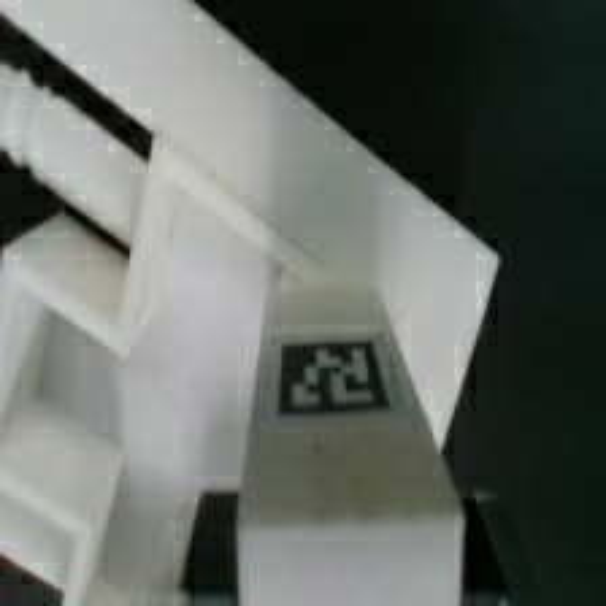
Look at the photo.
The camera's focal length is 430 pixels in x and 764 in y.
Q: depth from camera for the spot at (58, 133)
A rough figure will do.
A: 12 centimetres
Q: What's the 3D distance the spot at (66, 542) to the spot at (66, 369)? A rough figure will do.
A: 3 centimetres
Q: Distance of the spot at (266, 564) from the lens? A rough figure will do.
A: 6 centimetres
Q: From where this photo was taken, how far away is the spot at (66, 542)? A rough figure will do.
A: 14 centimetres
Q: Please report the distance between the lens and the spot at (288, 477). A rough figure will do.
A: 6 centimetres
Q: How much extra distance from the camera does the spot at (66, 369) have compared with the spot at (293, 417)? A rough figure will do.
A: 7 centimetres
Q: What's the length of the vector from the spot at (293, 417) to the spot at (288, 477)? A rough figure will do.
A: 1 centimetre
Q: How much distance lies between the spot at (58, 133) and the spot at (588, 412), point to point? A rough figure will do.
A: 18 centimetres
